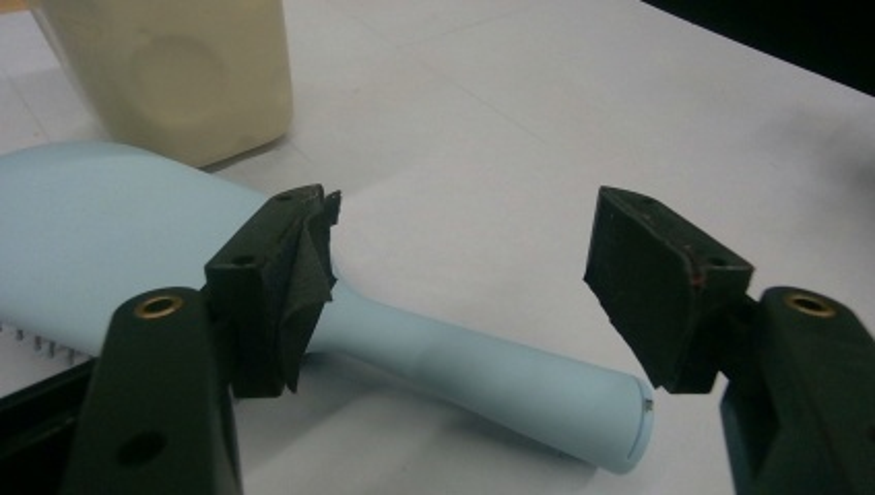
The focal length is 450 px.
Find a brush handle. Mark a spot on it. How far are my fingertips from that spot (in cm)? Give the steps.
Where the fingertips would meet: at (457, 228), depth ≈ 10.8 cm
Brush handle: at (574, 405), depth ≈ 13.1 cm
Ahead = object depth − fingertip depth = 13.1 − 10.8 = 2.3 cm
Right of the fingertips ≈ 3.6 cm
Down from the fingertips ≈ 5.1 cm
Distance = √(ahead² + right² + down²) = √(2.3² + 3.6² + 5.1²) = 6.7 cm
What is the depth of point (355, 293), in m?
0.145
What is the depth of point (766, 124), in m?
0.316
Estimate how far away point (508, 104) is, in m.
0.288
